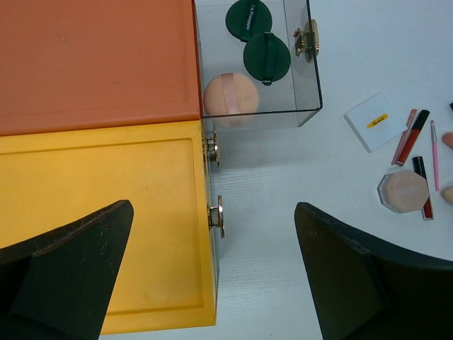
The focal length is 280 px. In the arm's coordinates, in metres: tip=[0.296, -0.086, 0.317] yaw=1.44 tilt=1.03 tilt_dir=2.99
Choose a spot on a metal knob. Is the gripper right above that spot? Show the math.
Metal knob: at (214, 212)
Spot straight below the gripper: (215, 209)
Offset right in the image ≈ -0.001 m
Offset up in the image ≈ -0.002 m
Image right, in the arm's axes = (cos(yaw), sin(yaw)) = (cos(1.44), sin(1.44)) = (0.130, 0.991)
Image up, in the arm's axes = (-sin(yaw), cos(yaw)) = (-0.991, 0.130)
Move = offset right × image right + offset up × image up = -0.001 × (0.130, 0.991) + (-0.002) × (-0.991, 0.130) = (0.002, -0.001) m
Target = tip + move = (0.296, -0.086) + (0.002, -0.001) = (0.298, -0.087) m
Distance to move = √(0.002² + (-0.001)²) = 0.002 m
Lined up (within 0.02 m)? 0.002 < 0.02, so yes
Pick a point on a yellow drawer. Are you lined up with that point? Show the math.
Yellow drawer: at (59, 176)
Spot straight below the gripper: (215, 209)
Offset right in the image ≈ -0.128 m
Offset up in the image ≈ 0.025 m
Image right, in the arm's axes = (cos(yaw), sin(yaw)) = (cos(1.44), sin(1.44)) = (0.130, 0.991)
Image up, in the arm's axes = (-sin(yaw), cos(yaw)) = (-0.991, 0.130)
Move = offset right × image right + offset up × image up = -0.128 × (0.130, 0.991) + 0.025 × (-0.991, 0.130) = (-0.041, -0.124) m
Target = tip + move = (0.296, -0.086) + (-0.041, -0.124) = (0.255, -0.210) m
Distance to move = √((-0.041)² + (-0.124)²) = 0.131 m
Lined up (within 0.02 m)? 0.131 ≥ 0.02, so no
